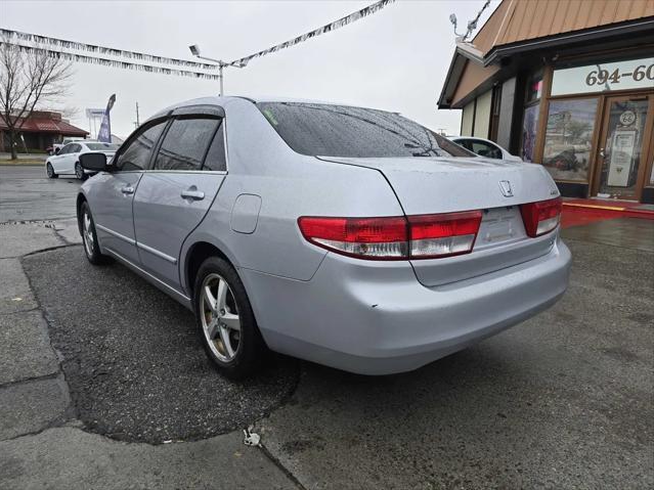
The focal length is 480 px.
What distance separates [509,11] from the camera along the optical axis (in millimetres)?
11458

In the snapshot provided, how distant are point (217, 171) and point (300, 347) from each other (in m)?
1.13

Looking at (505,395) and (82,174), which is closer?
(505,395)

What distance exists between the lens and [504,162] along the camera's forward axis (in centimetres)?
283

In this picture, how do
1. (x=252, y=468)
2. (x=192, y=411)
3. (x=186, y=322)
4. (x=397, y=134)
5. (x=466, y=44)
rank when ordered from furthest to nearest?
(x=466, y=44) > (x=186, y=322) > (x=397, y=134) > (x=192, y=411) > (x=252, y=468)

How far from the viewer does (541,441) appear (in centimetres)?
222

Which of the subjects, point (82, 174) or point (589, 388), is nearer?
point (589, 388)

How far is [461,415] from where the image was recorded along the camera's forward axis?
242 cm

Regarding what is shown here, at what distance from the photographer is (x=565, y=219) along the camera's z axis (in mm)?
8856

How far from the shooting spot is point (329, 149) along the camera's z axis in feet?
8.08

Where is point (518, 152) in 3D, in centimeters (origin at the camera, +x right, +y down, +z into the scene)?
(559, -269, 1405)

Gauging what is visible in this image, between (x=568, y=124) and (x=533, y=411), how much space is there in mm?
10709

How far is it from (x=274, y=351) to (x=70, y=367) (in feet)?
4.37

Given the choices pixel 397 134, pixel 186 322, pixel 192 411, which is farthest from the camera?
pixel 186 322

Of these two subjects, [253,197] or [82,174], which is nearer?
[253,197]

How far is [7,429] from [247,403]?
1098mm

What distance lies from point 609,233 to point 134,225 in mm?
6969

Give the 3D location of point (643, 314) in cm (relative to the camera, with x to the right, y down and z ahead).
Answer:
(259, 57, 395)

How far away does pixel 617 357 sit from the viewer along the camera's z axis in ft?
10.3

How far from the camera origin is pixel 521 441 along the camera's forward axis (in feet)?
7.30

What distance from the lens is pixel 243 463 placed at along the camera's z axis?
2029 mm

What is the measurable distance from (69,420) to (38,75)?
38.9 meters

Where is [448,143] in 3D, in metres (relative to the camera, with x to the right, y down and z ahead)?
(0.85, -0.71, 3.35)
